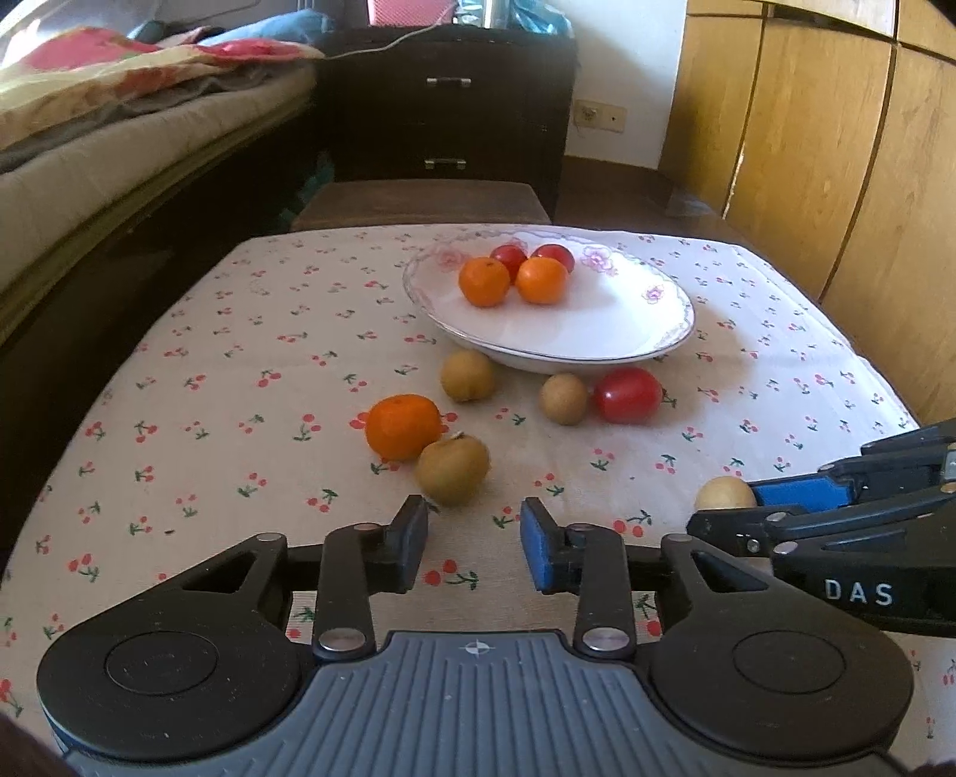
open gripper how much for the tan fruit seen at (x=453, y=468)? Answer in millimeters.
26 millimeters

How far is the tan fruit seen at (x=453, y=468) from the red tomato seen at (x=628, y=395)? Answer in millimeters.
100 millimeters

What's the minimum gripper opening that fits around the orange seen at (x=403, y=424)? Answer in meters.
0.033 meters

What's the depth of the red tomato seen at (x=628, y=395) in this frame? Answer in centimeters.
21.2 centimeters

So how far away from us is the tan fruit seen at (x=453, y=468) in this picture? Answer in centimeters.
16.7 centimeters

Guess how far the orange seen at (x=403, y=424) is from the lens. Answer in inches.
7.2 inches

